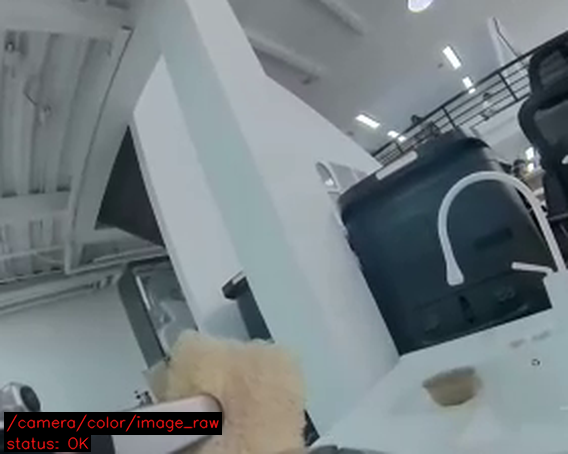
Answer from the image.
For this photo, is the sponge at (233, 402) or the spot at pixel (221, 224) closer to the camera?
The sponge at (233, 402)
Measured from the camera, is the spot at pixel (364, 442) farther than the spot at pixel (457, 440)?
Yes
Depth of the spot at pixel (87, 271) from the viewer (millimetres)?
3468 millimeters
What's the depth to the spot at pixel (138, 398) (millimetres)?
1823 millimeters
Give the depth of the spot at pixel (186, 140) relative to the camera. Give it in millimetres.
2131 millimeters
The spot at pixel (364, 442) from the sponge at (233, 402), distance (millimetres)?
413 millimeters
